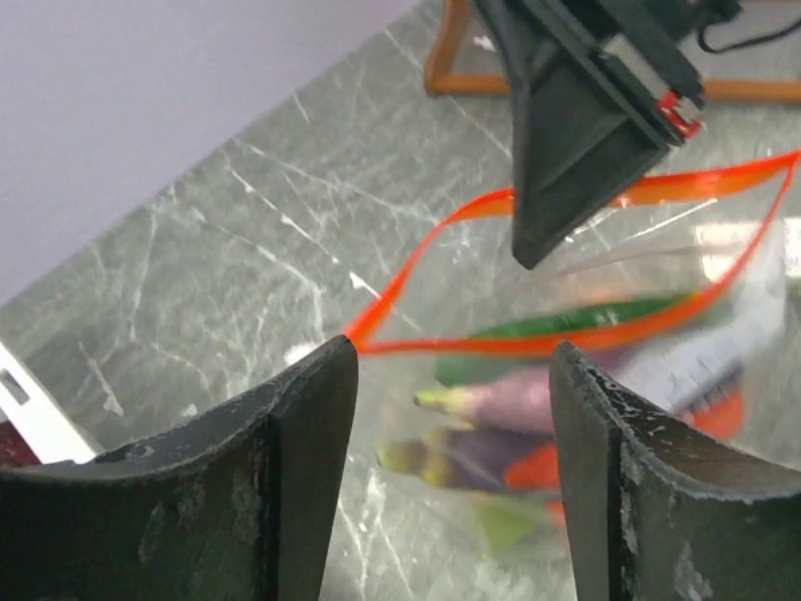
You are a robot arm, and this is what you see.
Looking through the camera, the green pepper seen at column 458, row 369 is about 24.2 cm away.
